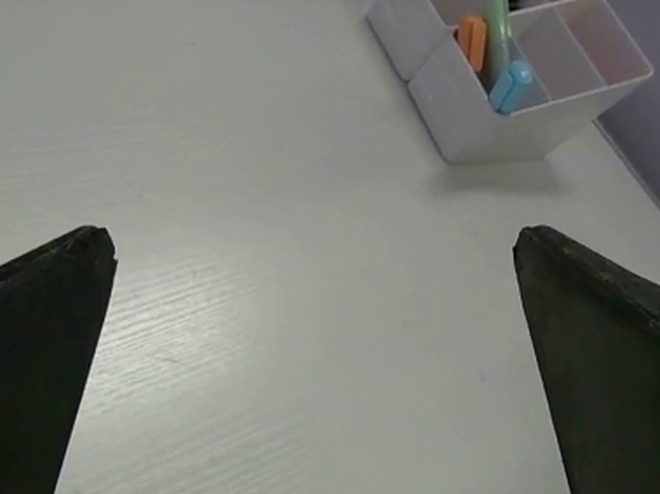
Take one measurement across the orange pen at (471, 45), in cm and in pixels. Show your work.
True size ≈ 4.1 cm
Endpoints: (471, 16), (471, 65)
Size in pixels = 65 − 16 = 49 px
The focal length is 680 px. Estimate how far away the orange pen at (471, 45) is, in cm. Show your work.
Distance = focal length × true size ÷ size in pixels = 680 × 4.1 ÷ 49 = 56.9 cm
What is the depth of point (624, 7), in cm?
79.5
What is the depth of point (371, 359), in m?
0.429
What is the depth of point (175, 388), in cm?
35.6
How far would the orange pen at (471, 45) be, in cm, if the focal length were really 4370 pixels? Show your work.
Distance = focal length × true size ÷ size in pixels = 4370 × 4.1 ÷ 49 = 365.7 cm
